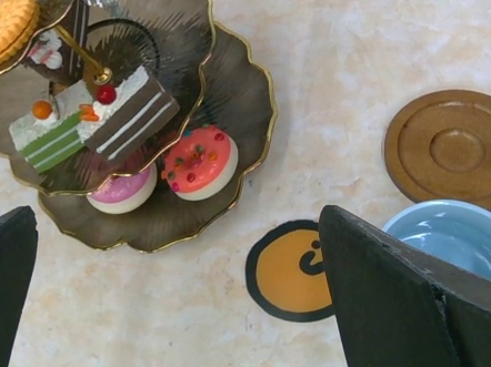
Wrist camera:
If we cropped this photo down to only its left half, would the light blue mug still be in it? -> no
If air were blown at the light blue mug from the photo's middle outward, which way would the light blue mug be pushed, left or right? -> right
